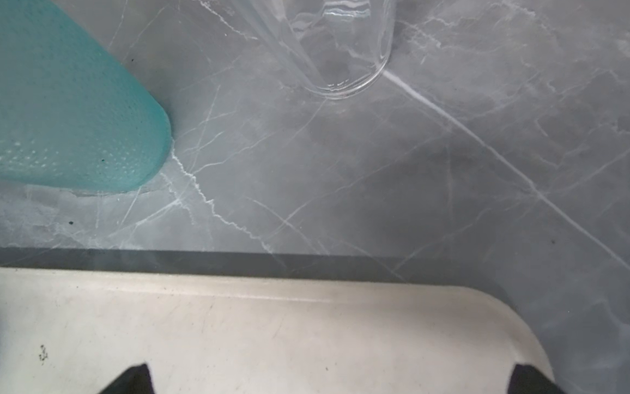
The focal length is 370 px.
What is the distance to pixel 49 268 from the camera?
21.3 centimetres

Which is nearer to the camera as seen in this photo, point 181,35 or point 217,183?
point 217,183

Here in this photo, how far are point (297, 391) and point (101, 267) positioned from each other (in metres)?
0.131

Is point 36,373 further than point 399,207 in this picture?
Yes

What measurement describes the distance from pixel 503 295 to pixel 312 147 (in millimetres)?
113

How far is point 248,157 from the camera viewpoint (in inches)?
8.17

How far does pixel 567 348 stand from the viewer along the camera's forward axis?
154 millimetres

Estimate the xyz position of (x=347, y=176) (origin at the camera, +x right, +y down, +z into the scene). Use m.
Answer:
(0.018, -0.011, 0.191)

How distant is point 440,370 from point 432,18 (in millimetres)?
165

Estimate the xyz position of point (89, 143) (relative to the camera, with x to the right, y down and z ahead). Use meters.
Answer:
(-0.101, -0.023, 0.168)

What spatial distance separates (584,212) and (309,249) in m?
0.127

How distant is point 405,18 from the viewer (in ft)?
0.651

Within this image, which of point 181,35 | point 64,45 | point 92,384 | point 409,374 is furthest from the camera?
point 181,35

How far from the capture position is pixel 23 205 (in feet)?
0.792

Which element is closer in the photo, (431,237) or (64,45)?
(64,45)

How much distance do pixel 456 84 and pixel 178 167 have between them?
6.34 inches

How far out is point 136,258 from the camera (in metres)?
0.214

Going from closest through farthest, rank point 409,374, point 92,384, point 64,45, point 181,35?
1. point 64,45
2. point 409,374
3. point 92,384
4. point 181,35

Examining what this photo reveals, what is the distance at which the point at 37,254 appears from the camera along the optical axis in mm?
231

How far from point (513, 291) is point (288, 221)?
0.110 m

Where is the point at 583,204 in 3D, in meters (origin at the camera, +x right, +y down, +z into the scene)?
(0.121, 0.003, 0.161)

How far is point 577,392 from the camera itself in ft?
0.493

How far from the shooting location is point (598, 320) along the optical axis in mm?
152
